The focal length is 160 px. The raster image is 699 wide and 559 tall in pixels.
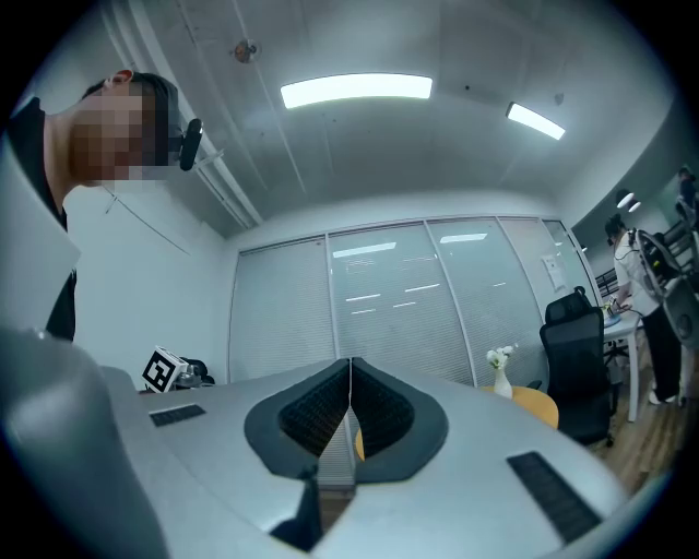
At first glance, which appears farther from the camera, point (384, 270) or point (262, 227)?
point (262, 227)

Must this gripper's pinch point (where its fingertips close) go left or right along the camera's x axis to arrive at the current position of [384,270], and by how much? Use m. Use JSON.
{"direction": "right", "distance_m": 0.329}

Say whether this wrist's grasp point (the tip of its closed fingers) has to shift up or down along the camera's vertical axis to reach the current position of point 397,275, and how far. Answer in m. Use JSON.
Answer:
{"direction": "up", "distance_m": 0.075}

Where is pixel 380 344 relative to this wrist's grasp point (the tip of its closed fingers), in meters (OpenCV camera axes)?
(0.252, 0.491, 1.173)

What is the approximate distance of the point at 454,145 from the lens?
1831mm

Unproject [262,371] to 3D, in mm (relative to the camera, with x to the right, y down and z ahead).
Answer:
(-770, 822, 1229)

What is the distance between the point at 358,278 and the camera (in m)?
1.507

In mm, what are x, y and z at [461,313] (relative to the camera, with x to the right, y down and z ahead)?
(991, 321, 1295)

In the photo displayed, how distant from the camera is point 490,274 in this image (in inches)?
55.25

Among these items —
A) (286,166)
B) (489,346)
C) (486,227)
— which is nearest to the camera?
(489,346)

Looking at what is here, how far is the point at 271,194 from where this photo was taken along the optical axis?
201.0cm

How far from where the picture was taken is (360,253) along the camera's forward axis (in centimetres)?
160.4

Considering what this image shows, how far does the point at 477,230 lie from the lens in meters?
1.617

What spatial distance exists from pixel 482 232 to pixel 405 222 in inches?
37.83

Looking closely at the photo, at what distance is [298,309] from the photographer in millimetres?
1432

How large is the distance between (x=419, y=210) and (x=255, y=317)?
6.926 ft

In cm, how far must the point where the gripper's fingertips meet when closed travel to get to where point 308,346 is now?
135.4

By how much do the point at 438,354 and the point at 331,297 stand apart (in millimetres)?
1040

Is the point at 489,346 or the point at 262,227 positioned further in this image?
the point at 262,227

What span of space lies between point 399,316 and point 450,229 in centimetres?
115.6

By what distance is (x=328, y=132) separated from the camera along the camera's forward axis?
5.469 feet

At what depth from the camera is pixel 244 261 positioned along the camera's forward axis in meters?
1.669

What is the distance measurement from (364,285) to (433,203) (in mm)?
1362

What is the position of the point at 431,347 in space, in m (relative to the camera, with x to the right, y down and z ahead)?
(0.675, 0.579, 1.227)

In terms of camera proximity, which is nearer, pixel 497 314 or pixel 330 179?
pixel 497 314

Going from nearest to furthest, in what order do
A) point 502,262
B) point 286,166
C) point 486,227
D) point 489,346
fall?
1. point 489,346
2. point 502,262
3. point 486,227
4. point 286,166

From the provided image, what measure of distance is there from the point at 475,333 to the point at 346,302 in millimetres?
1193
